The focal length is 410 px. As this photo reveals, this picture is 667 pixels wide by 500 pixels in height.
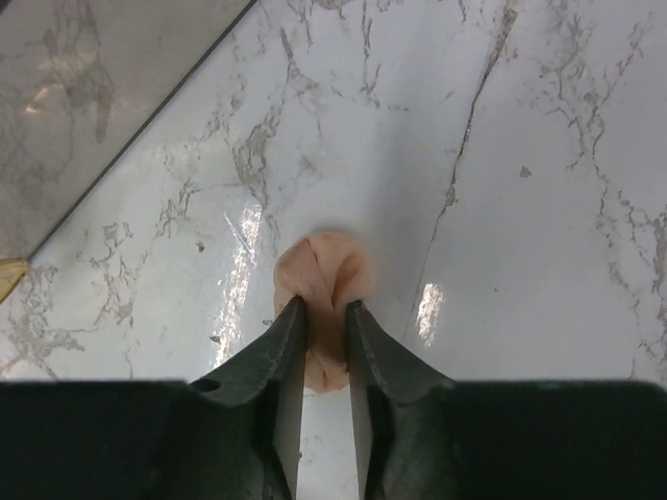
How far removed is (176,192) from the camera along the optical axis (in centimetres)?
15.7

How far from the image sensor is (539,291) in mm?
148

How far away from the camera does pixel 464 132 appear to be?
0.14 meters

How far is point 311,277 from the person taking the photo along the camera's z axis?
143mm

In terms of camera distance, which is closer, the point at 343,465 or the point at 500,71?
the point at 500,71

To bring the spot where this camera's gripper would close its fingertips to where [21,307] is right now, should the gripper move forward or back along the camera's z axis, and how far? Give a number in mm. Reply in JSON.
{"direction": "forward", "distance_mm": 22}

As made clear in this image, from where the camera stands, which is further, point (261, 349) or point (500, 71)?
point (500, 71)

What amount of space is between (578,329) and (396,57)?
11.8 cm

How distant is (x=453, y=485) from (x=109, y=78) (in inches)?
6.82

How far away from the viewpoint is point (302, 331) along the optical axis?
0.14 meters

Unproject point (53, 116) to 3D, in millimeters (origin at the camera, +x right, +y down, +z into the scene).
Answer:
(-109, -53, 158)

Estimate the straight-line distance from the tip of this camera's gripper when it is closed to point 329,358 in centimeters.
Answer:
1.8

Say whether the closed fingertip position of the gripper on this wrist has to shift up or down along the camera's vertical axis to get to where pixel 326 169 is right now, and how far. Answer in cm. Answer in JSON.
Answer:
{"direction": "up", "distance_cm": 5.1}

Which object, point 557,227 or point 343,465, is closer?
point 557,227

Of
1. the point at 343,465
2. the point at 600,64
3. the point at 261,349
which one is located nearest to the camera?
the point at 261,349

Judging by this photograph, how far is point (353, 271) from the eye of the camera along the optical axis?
0.477ft

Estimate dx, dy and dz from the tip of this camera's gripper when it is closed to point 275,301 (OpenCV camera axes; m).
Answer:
(-0.019, -0.001, 0.007)

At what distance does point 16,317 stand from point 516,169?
210 mm

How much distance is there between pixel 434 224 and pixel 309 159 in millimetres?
52

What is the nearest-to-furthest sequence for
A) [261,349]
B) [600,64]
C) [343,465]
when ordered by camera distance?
1. [261,349]
2. [600,64]
3. [343,465]

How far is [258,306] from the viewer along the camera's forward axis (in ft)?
0.53

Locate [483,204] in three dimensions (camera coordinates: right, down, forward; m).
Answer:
(0.054, -0.017, 0.146)

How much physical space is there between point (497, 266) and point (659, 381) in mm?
73

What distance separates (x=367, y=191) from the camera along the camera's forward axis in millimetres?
150

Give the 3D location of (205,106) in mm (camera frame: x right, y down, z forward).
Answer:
(-47, -54, 152)

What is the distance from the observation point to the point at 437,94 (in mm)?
143

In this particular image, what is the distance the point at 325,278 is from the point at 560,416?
0.11 metres
